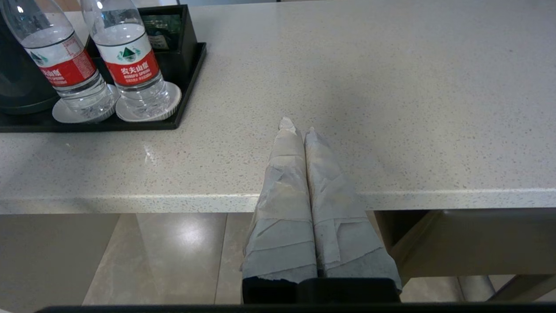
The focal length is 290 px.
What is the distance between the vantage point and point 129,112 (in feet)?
1.334

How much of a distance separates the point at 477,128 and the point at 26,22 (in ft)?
1.916

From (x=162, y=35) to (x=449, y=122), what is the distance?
0.472 m

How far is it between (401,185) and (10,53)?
55.6 centimetres

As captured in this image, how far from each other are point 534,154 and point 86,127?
1.950ft

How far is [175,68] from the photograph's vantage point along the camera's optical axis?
0.464 metres

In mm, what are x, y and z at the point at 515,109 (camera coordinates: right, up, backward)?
(334, 65, -393)

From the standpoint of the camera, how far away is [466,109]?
397mm

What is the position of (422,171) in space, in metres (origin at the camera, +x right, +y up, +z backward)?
(0.172, -0.018, -0.335)

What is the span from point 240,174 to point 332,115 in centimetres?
15.4

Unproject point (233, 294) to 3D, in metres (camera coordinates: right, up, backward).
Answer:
(-0.171, -0.525, -1.073)

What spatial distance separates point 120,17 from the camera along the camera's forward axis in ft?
1.104

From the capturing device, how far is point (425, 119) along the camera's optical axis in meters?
0.386

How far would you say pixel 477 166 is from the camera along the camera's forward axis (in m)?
0.337

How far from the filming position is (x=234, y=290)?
1.079m

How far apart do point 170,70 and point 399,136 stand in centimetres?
36.8

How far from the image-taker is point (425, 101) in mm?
408

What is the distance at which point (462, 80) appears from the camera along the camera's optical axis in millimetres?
436
